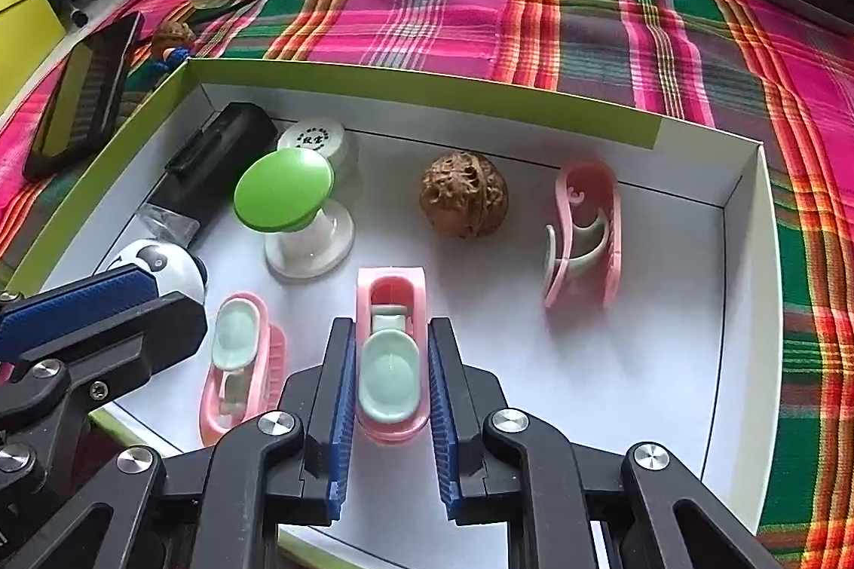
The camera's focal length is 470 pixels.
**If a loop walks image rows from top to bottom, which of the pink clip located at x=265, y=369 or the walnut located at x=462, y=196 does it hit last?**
the pink clip

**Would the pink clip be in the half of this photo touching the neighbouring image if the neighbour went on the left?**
yes

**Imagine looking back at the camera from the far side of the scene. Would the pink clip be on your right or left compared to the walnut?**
right

